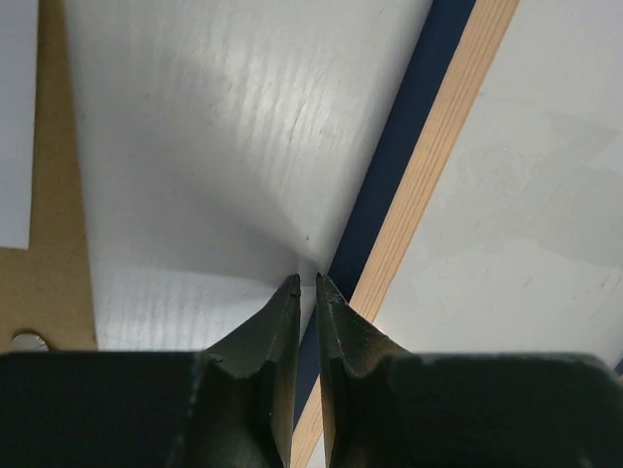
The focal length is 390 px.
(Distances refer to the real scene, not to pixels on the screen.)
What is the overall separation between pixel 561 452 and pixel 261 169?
0.345ft

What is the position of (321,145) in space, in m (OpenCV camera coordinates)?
(0.003, -0.028, 0.125)

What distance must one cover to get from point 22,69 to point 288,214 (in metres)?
0.079

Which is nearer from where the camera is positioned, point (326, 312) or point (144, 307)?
point (326, 312)

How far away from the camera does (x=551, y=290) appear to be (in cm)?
21.5

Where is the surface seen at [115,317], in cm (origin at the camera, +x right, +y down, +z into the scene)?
(-6.5, 2.8, 12.8)

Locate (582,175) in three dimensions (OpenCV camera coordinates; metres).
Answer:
(0.121, -0.026, 0.174)

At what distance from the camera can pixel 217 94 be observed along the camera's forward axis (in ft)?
0.350

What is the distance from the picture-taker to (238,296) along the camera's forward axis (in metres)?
0.142

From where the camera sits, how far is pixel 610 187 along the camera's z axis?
188mm

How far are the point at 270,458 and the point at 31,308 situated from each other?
0.091m

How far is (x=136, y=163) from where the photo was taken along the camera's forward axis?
0.108 m

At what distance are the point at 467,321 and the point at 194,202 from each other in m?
0.150

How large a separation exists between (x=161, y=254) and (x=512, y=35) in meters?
0.131

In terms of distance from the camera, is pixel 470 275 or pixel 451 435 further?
pixel 470 275

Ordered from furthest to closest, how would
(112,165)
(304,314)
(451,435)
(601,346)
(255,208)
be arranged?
(601,346) > (304,314) > (255,208) > (112,165) > (451,435)

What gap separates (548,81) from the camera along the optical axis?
5.44 inches

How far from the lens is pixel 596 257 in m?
0.214

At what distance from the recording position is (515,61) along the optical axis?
0.421ft

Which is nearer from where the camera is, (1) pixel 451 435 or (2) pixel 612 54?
(1) pixel 451 435

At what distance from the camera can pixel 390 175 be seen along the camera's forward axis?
0.404 ft

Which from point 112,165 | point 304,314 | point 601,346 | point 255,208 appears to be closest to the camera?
point 112,165

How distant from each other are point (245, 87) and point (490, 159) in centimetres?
9.4
